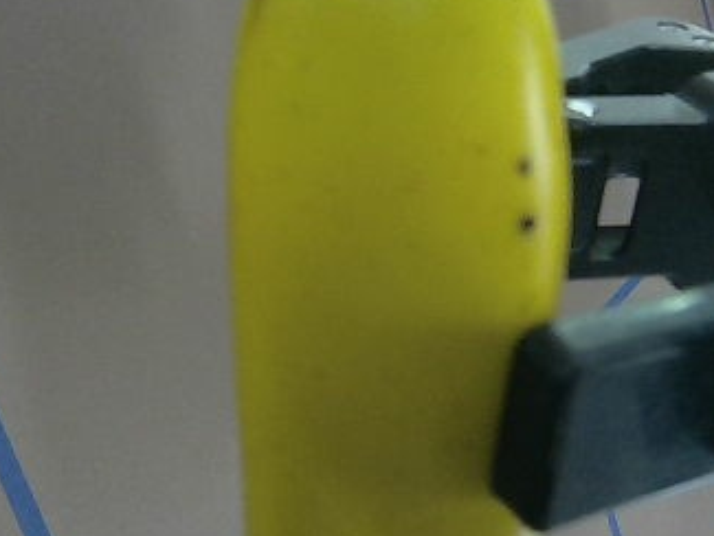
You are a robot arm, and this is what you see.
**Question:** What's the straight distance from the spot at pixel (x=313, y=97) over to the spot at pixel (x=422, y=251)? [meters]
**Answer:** It comes to 0.020 m.

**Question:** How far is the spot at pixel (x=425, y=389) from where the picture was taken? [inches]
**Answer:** 4.5 in or so.

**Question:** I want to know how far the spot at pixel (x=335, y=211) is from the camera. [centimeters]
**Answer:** It's 10.9 cm away.

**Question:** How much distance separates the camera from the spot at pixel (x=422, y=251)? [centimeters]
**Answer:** The depth is 10.9 cm.

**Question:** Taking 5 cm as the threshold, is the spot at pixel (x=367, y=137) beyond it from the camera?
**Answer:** Yes

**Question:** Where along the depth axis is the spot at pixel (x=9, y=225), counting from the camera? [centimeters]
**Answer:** Somewhere near 39.8 cm.

